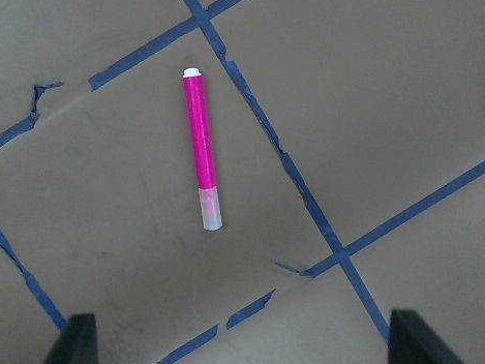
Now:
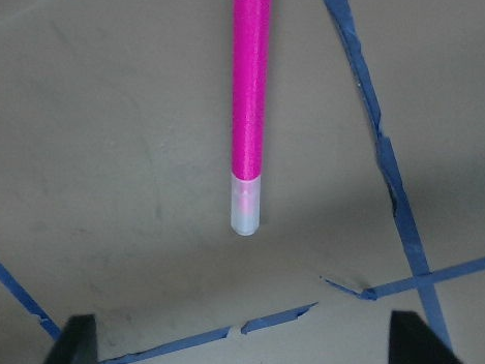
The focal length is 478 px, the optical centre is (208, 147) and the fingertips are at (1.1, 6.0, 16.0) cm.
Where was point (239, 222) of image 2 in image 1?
[208, 222]
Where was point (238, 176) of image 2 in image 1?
[202, 187]
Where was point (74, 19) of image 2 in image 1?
[97, 107]
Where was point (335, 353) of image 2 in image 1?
[300, 336]
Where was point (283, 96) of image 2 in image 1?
[220, 135]
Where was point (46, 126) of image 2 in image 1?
[80, 177]
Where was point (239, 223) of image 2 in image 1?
[208, 223]
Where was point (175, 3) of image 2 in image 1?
[152, 91]
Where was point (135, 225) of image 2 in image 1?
[141, 243]
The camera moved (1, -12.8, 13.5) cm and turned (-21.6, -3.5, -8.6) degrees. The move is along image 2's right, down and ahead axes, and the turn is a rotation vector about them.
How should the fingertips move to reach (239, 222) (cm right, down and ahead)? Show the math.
In image 1: (208, 222)
Lens distortion: small
With the camera's turn undone = (208, 222) rotated by (21.6, 3.5, 8.6) degrees = (240, 41)
Parallax in y = 41 - 222 = -181 px
Pixels from centre = 41 - 147 = -106 px
Depth = (focal length * move down - pixels from centre * move ahead) / parallax = (478 * (-12.8) - (-106) * 13.5) / (-181) = (-6118.4 - (-1431)) / (-181) = -4687.4 / (-181) = 25.9 cm
Right of the camera = (x - centre x) * depth / focal length = (239 - 208) * 25.9 / 478 = 1.7 cm
Down from the camera = (y - centre y) * depth / focal length = (222 - 147) * 25.9 / 478 = 4.1 cm
From the fingertips = (right, down, depth) - fingertips = (1.7, 4.1, 25.9) - (1.1, 6.0, 16.0) = (0.6, -1.9, 9.9) cm
Would the fingertips close on that exact spot? no
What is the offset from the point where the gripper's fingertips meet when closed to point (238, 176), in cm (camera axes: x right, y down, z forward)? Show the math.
In image 1: (202, 187)
Lens distortion: small
With the camera's turn undone = (202, 187) rotated by (21.6, 3.5, 8.6) degrees = (240, 4)
Parallax in y = 4 - 176 = -172 px
Pixels from centre = 4 - 147 = -143 px
Depth = (focal length * move down - pixels from centre * move ahead) / parallax = (478 * (-12.8) - (-143) * 13.5) / (-172) = (-6118.4 - (-1930.5)) / (-172) = -4187.9 / (-172) = 24.3 cm
Right of the camera = (x - centre x) * depth / focal length = (238 - 208) * 24.3 / 478 = 1.5 cm
Down from the camera = (y - centre y) * depth / focal length = (176 - 147) * 24.3 / 478 = 1.5 cm
From the fingertips = (right, down, depth) - fingertips = (1.5, 1.5, 24.3) - (1.1, 6.0, 16.0) = (0.4, -4.5, 8.3) cm
Would the fingertips close on that exact spot? no
